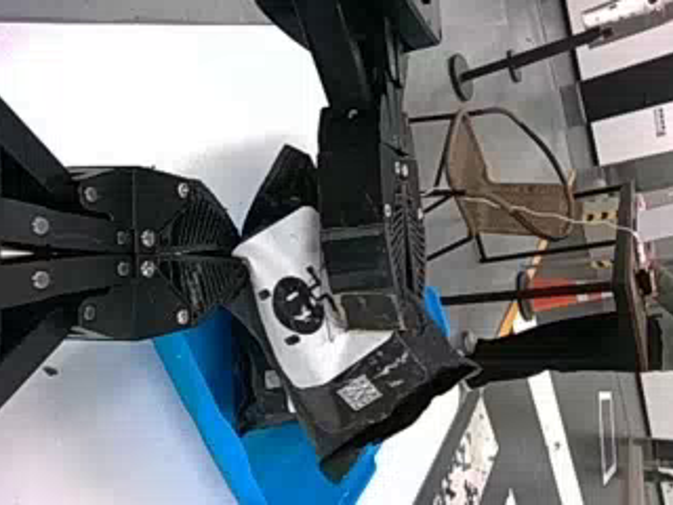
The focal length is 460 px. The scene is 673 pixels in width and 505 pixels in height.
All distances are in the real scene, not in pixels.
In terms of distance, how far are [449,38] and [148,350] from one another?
3.092 meters

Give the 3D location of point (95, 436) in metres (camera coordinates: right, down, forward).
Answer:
(-0.154, 0.119, 0.308)

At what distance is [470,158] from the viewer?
5.982ft

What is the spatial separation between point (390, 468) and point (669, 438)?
701.6 centimetres

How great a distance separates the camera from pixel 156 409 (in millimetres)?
341

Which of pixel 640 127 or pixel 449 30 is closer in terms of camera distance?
pixel 449 30

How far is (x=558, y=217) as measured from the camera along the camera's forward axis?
1.682 m

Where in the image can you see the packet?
[301,352]

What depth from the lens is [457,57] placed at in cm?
297.3

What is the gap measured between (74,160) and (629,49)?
6367mm

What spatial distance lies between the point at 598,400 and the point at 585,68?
12.973 feet

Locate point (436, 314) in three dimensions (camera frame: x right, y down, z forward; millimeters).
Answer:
(122, 75, 546)

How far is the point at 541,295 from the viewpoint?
1.555 metres

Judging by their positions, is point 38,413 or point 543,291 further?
point 543,291

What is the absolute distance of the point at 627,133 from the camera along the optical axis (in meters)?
5.323

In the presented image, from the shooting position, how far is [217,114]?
42.0 cm

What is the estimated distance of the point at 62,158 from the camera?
31.3 cm

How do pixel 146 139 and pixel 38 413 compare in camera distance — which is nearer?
pixel 38 413
